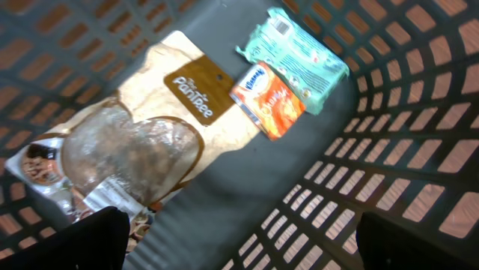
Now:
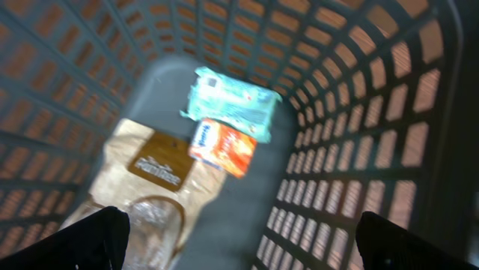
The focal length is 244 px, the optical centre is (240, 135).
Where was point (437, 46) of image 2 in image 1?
out of view
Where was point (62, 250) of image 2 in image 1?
on the gripper
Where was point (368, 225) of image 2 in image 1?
on the gripper
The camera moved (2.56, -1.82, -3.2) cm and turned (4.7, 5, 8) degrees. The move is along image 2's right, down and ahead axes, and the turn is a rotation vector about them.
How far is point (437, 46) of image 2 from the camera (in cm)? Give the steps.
Match in image 1: out of view, so can't triangulate
Depth by eye ≈ 14.6 cm
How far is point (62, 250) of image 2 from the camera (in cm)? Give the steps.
Match in image 1: it moves with the camera, so can't triangulate
Depth by eye ≈ 6.5 cm
